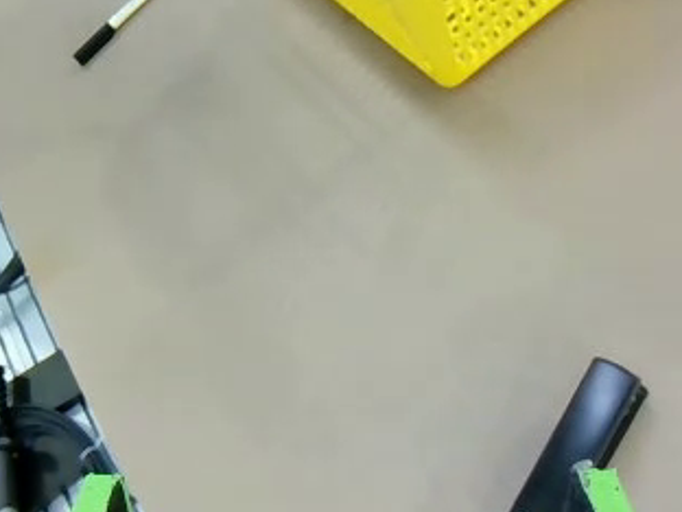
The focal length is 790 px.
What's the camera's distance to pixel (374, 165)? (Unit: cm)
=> That's 57.9cm.
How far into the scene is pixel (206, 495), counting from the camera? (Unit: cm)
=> Roughly 51.1cm.
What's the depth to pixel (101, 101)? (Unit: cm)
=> That's 71.4cm.
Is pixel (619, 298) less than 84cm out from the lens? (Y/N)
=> Y
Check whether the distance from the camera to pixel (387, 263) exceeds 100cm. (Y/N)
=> N
